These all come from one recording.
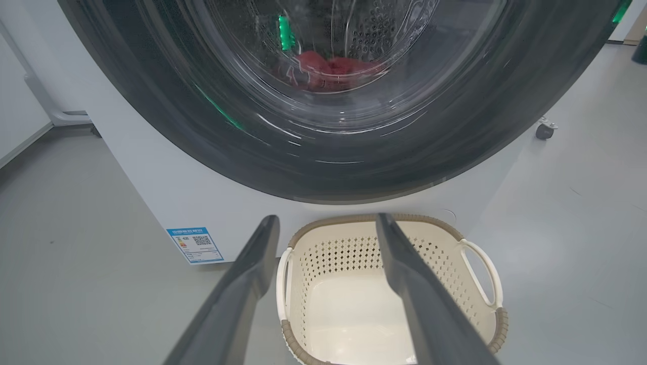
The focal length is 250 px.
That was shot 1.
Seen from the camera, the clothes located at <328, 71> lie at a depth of 0.32 m.
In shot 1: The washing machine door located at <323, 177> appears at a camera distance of 0.30 m.
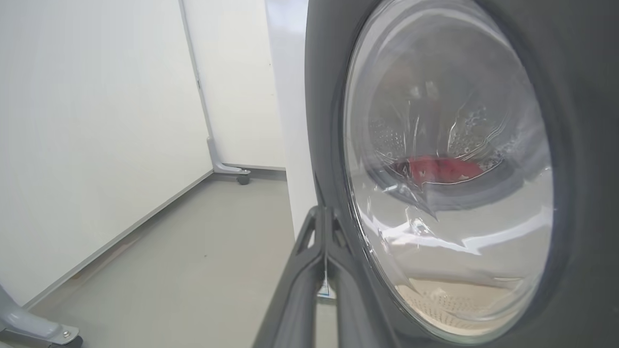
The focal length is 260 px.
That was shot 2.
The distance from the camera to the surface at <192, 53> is 1.01 m.
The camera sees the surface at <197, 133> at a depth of 1.11 m.
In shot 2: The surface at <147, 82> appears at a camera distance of 0.89 m.
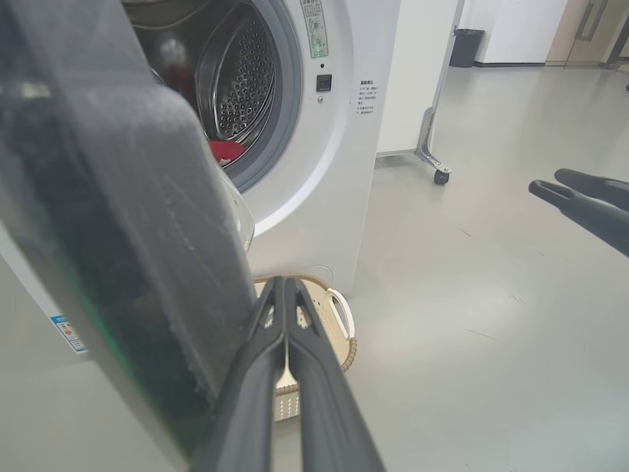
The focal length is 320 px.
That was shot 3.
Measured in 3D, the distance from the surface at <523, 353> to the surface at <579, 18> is 3.74 m.
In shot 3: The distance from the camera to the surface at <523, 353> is 0.65 m.
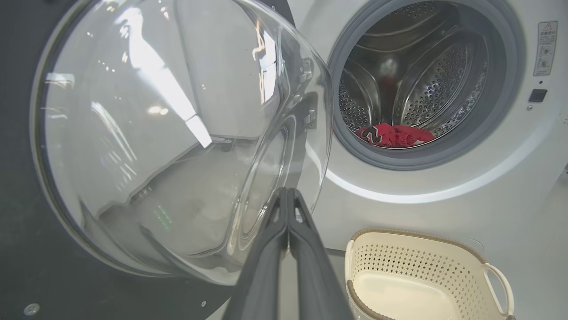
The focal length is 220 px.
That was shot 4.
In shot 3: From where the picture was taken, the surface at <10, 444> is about 0.43 m away.
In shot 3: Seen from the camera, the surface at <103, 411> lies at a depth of 0.48 m.
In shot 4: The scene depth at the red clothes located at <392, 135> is 0.50 m.
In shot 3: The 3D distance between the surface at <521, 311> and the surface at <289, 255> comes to 0.53 m.
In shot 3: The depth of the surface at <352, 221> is 0.57 m.
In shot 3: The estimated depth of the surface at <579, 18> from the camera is 2.95 m.
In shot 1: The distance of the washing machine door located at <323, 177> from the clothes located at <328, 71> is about 0.14 m.
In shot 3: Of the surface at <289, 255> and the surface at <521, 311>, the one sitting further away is the surface at <521, 311>.
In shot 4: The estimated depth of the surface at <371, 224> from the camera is 0.51 m.
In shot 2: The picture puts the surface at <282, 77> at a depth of 0.41 m.
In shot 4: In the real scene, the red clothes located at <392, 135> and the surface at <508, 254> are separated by 0.37 m, point to point.
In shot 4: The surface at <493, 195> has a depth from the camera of 0.40 m.
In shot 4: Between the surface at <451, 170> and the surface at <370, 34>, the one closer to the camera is the surface at <451, 170>.
